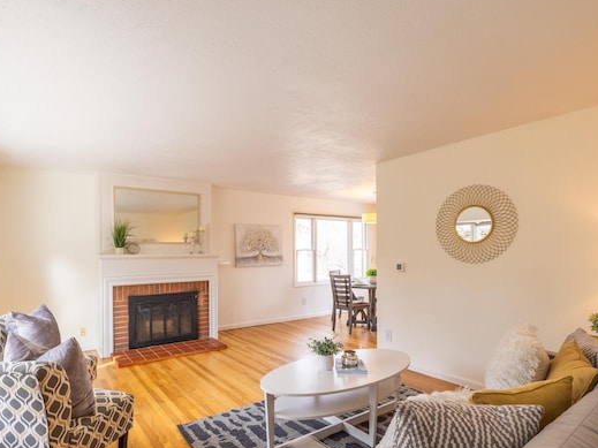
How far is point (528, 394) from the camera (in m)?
1.18
